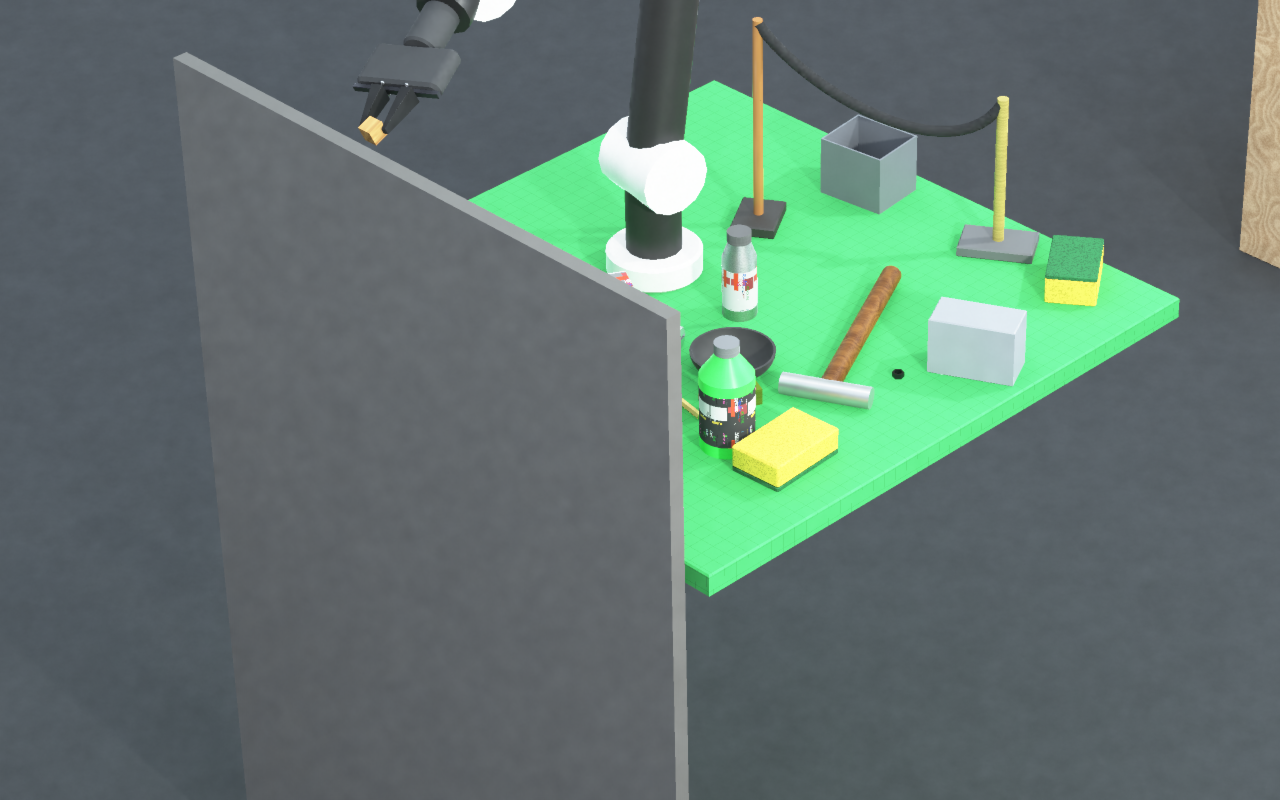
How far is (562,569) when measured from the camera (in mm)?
4256

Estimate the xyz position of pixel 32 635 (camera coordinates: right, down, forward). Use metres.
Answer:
(-0.883, 0.342, 5.514)

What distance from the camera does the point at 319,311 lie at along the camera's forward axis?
4415 millimetres

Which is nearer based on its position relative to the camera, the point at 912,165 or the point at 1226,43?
the point at 912,165

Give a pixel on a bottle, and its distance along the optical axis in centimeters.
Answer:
(739, 275), 457.1 centimeters

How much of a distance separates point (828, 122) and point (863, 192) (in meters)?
1.941

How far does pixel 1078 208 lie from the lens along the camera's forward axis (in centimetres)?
647.3

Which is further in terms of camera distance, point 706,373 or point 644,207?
point 644,207

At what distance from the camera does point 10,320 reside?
6.242m

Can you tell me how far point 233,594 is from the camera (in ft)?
15.876

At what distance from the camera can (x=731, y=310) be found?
4.601 meters

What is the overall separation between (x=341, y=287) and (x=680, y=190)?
0.482m

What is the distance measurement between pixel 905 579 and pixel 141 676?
1.123 meters

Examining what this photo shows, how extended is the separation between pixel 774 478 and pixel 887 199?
2.126ft

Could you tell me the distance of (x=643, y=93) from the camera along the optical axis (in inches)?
179.38

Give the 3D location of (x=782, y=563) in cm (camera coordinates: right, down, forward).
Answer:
(21.1, 24.2, 562.5)

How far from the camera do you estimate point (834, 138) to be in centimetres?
484.3

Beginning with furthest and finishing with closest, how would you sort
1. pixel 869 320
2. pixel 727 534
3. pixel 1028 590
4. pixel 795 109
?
pixel 795 109 > pixel 1028 590 > pixel 869 320 > pixel 727 534
